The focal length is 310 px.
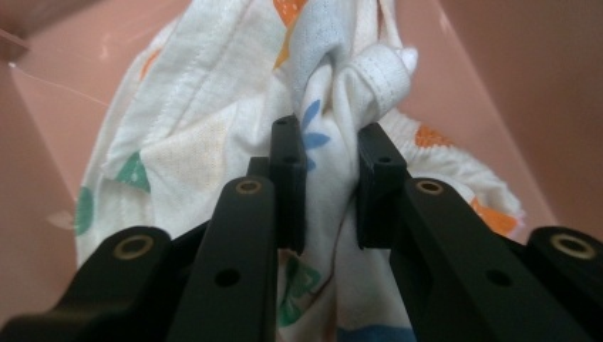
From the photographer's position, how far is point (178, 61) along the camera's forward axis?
0.11 m

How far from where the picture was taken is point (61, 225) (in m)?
0.12

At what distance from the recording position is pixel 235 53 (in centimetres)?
11.3

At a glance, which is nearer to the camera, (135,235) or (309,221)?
(135,235)

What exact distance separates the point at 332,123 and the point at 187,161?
0.173 ft

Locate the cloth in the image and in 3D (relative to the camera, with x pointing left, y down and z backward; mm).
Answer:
[212,143], at (31, -10, -109)

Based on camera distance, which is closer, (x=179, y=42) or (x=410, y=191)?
(x=410, y=191)

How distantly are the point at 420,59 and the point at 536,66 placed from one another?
0.04 meters

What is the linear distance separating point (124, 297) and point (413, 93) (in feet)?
0.39

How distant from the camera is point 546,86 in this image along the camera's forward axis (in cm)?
10.2

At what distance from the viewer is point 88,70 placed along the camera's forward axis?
125 mm

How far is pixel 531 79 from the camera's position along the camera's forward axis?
0.349ft

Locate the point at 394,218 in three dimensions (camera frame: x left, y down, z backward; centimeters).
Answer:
(-2.7, 1.4, -8.6)

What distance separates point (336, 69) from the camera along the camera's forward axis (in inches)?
3.89

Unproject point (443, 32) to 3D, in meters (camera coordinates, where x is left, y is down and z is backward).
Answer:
(-0.059, -0.057, -0.126)

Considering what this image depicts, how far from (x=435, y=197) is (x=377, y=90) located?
3.8 cm

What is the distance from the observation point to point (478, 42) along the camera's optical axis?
119mm

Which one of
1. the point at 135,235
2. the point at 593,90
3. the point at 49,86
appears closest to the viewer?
the point at 135,235
